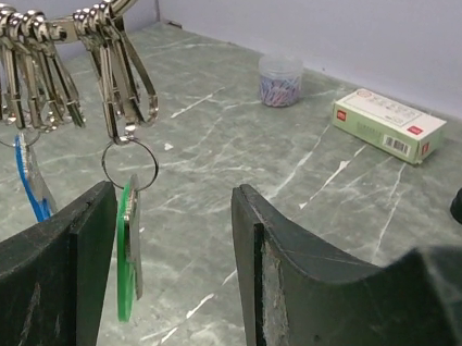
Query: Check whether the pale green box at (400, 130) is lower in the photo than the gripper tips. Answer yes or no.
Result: No.
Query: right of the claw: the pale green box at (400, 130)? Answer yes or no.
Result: Yes.
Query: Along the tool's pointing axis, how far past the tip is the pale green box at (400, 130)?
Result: 22.2 centimetres.
